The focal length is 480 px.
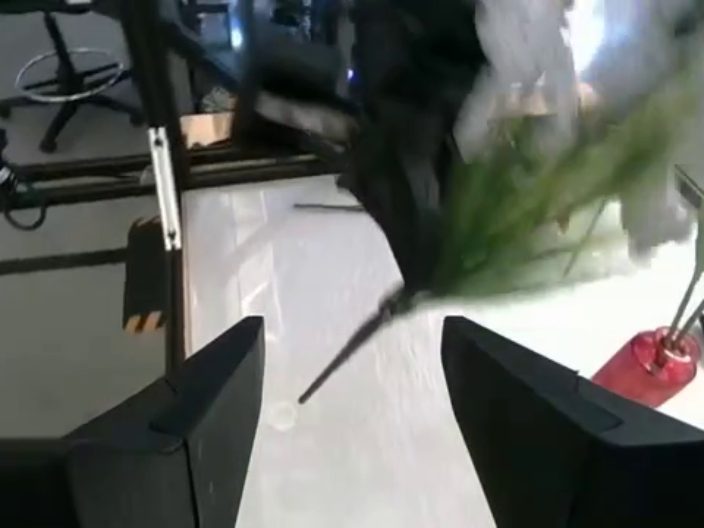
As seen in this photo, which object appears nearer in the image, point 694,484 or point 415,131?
point 694,484

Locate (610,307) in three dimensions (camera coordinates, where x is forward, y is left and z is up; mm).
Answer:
(606, -320, -54)

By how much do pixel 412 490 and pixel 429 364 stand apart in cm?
13.5

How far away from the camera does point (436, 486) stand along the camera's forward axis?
44.5 cm

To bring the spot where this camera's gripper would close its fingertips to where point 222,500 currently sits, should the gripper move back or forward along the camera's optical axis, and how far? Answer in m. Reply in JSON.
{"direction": "back", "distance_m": 0.039}

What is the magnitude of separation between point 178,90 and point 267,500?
473 mm

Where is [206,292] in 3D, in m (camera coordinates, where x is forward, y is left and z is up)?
(0.568, 0.179, -0.035)

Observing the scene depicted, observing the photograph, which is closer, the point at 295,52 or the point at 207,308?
the point at 295,52

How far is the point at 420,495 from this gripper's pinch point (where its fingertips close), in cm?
38.6

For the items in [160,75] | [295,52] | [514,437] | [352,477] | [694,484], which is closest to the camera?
[694,484]

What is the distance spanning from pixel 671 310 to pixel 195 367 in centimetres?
68.1

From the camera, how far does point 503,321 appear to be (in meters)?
0.577

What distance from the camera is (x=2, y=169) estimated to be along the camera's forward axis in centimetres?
60.4

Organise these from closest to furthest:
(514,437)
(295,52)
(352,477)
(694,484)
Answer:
1. (694,484)
2. (514,437)
3. (295,52)
4. (352,477)

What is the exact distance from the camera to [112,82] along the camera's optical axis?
2124 millimetres

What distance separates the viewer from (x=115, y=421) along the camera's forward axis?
58mm

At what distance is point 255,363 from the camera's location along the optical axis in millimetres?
89

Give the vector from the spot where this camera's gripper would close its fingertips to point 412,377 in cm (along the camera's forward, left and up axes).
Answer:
(40.6, -6.1, -10.4)

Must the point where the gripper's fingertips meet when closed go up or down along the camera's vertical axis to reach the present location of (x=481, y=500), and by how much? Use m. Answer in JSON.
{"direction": "down", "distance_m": 0.199}

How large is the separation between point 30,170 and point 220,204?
0.296 meters

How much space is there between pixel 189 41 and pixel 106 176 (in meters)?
0.262

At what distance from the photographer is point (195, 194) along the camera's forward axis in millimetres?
683

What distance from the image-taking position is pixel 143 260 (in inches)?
23.36

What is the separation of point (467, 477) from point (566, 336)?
219mm

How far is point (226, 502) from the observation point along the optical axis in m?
0.074

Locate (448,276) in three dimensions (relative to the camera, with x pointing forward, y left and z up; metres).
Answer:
(0.203, -0.040, -0.005)

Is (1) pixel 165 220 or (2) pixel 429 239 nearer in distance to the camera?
(2) pixel 429 239
